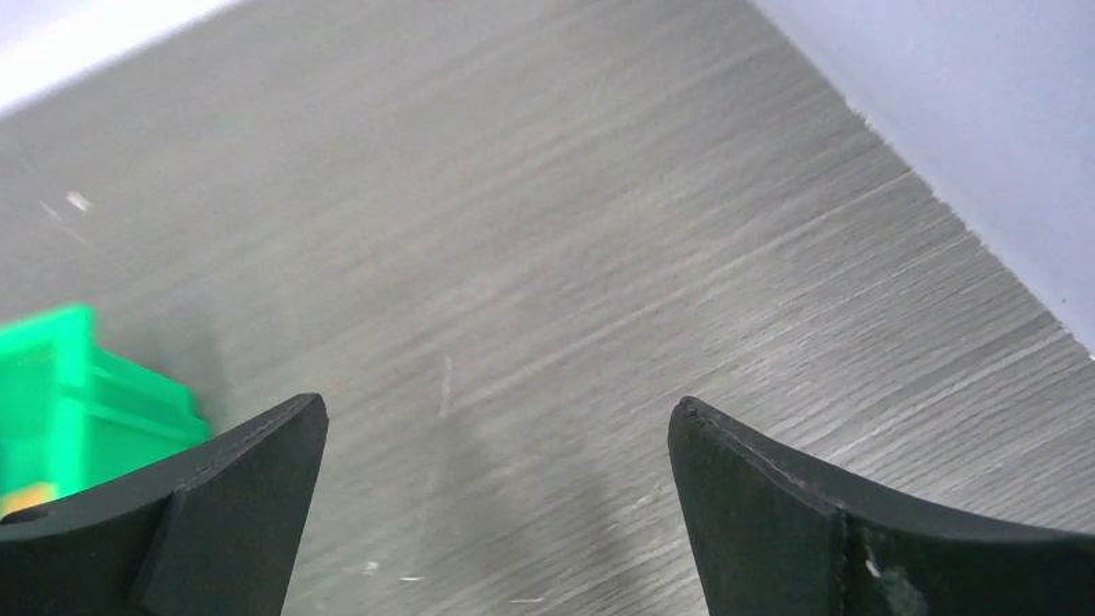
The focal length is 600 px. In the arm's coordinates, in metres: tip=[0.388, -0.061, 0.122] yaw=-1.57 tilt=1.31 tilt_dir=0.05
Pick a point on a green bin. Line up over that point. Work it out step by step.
Green bin: pixel (2, 375)
Spot straight below the gripper: (542, 488)
Error right in the picture ≈ -0.205 m
Error up in the picture ≈ 0.038 m
Picture right, in the arm's axes = (cos(yaw), sin(yaw)) = (cos(-1.57), sin(-1.57)) = (0.001, -1.000)
Picture up, in the arm's axes = (-sin(yaw), cos(yaw)) = (1.000, 0.001)
Move = error right * picture right + error up * picture up = -0.205 * (0.001, -1.000) + 0.038 * (1.000, 0.001) = (0.038, 0.205) m
New position = tip + move = (0.388, -0.061) + (0.038, 0.205) = (0.426, 0.144) m
Distance to move = sqrt(0.038^2 + 0.205^2) = 0.208 m
Lined up before the move (within 0.02 m)? 0.208 >= 0.02, so no
